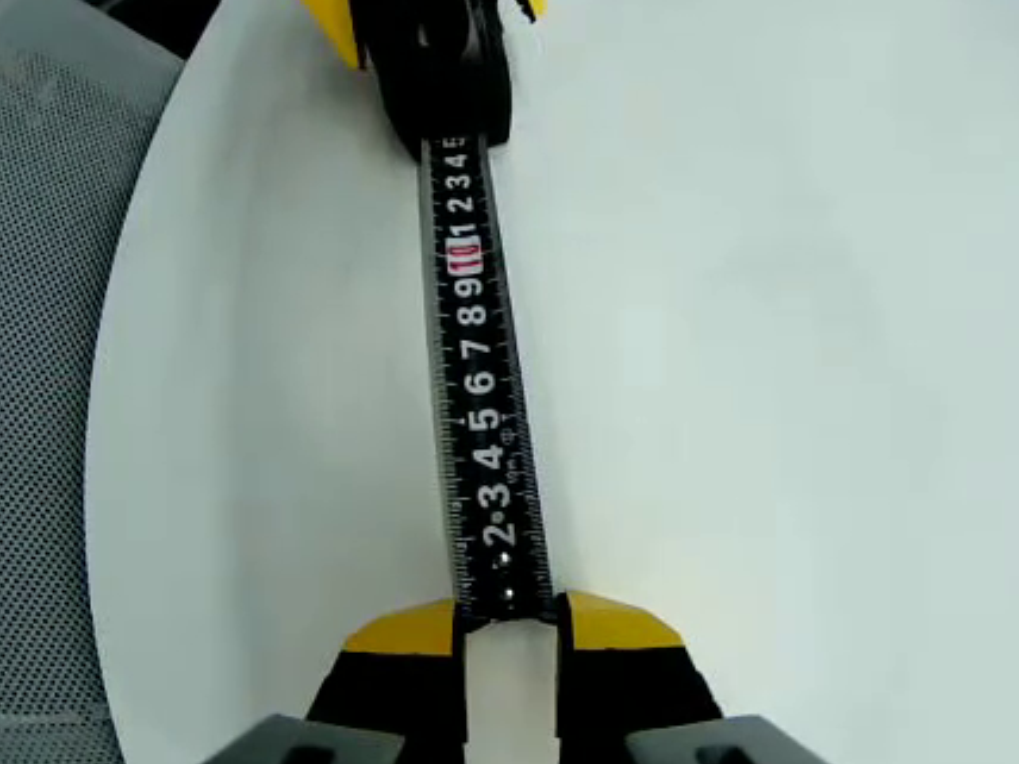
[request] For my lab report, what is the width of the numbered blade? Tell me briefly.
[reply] To grasp the numbered blade, the gripper must open about 2.3 cm.
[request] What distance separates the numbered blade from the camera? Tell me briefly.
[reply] Seen from the camera, the numbered blade lies at a depth of 11.4 cm.
